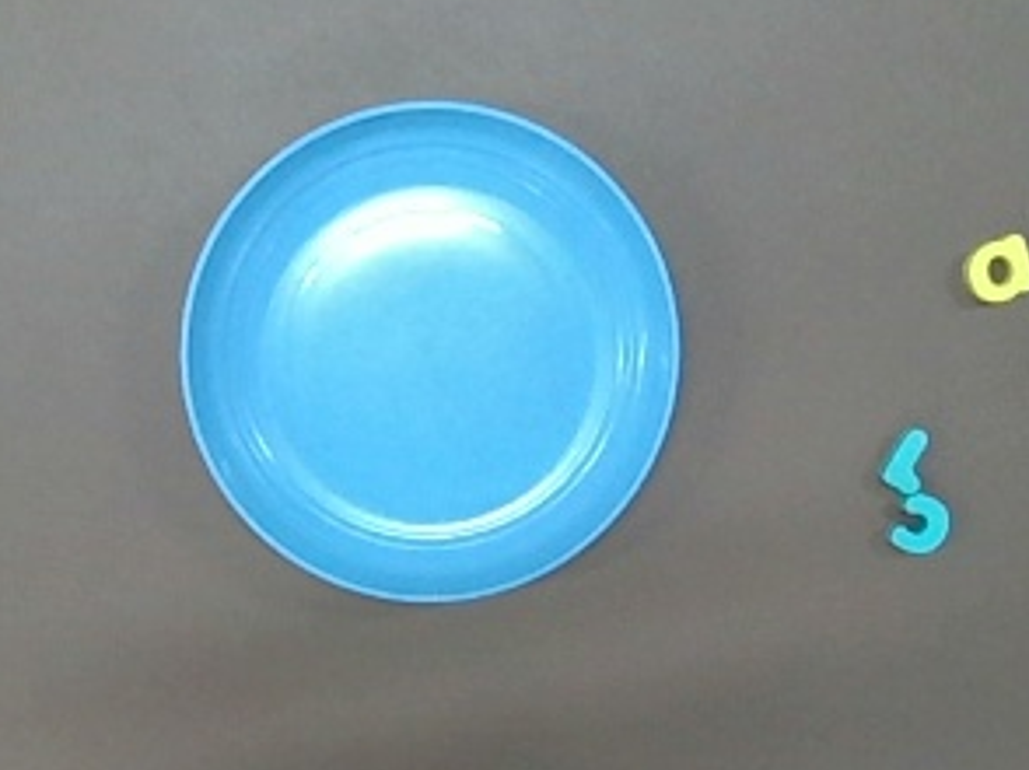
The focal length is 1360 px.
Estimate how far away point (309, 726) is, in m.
0.592
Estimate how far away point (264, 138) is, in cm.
54.7
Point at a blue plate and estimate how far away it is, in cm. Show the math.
Location: (435, 323)
Endpoints: (430, 103), (430, 600)
Size in pixels = 600 - 103 = 497 px
True size ~ 19.7 cm
Distance = focal length * true size / size in pixels = 1360 * 19.7 / 497 = 53.9 cm
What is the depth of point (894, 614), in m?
0.576
